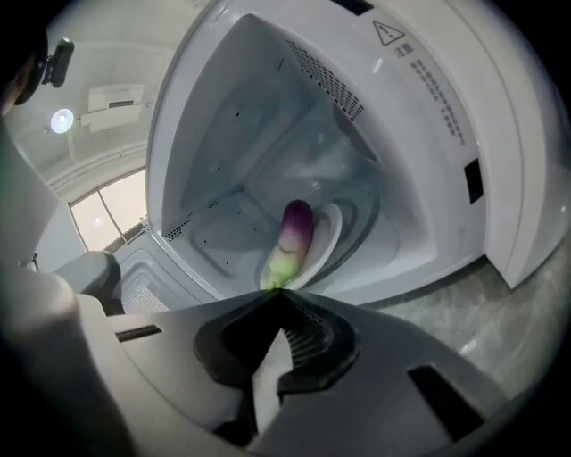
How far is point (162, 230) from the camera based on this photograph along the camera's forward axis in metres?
0.165

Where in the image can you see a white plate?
[328,230]

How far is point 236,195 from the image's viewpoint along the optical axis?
0.342m

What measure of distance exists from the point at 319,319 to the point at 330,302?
0.060ft

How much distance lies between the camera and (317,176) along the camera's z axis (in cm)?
28.8

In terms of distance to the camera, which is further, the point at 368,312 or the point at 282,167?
the point at 282,167

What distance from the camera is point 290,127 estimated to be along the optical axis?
252 mm

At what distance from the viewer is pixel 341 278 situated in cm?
11.0

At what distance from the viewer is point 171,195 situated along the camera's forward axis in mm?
133

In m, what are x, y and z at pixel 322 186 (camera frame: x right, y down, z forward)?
(0.084, -0.088, 0.291)

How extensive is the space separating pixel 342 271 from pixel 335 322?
0.059 meters

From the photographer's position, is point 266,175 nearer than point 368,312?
No

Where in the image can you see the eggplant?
(292, 234)

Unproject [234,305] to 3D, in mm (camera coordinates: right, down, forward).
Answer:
(-32, 49, 74)

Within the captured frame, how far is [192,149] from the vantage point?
105 mm

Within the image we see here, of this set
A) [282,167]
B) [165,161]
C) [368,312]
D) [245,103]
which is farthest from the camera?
[282,167]

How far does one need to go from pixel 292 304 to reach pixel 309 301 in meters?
0.013

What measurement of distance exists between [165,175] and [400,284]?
220mm

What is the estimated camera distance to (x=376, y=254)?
3.78 inches
